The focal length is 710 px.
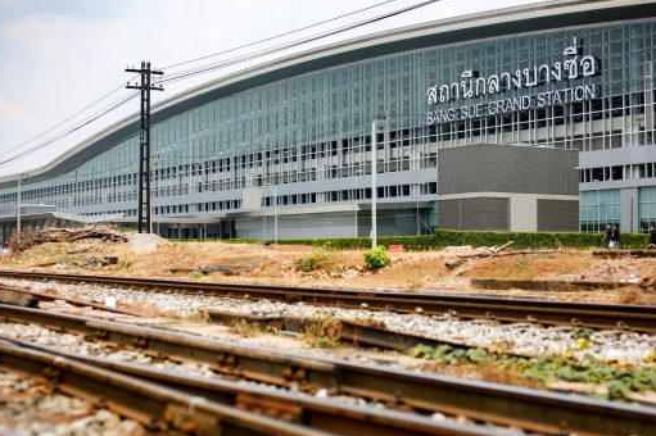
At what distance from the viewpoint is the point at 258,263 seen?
33779mm

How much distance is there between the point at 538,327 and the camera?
41.0 feet

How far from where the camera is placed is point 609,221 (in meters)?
64.2

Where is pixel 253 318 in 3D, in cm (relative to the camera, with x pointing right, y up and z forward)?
(-127, -173, 1215)

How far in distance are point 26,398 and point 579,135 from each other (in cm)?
6797

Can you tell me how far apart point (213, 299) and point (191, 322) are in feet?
16.3

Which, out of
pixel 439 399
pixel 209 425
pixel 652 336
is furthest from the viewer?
pixel 652 336

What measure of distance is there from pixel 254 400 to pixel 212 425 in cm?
71

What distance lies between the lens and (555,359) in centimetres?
885

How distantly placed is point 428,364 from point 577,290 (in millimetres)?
13987

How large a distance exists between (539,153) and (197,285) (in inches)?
1666

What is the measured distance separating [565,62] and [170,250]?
152 feet

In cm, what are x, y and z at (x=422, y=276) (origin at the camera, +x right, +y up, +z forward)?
(369, -227, 2734)

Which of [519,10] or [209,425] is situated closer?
[209,425]

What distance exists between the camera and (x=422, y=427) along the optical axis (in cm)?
496

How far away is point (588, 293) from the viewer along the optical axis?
19.9 m

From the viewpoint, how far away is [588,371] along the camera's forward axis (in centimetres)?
805

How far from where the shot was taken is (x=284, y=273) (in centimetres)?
2999

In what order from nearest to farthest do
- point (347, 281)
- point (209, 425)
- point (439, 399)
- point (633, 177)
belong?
point (209, 425) → point (439, 399) → point (347, 281) → point (633, 177)

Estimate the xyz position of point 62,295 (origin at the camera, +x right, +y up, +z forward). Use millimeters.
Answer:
(-7290, -2134, 19621)

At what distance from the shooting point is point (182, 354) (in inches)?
350

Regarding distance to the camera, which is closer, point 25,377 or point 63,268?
point 25,377

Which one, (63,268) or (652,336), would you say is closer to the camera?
(652,336)
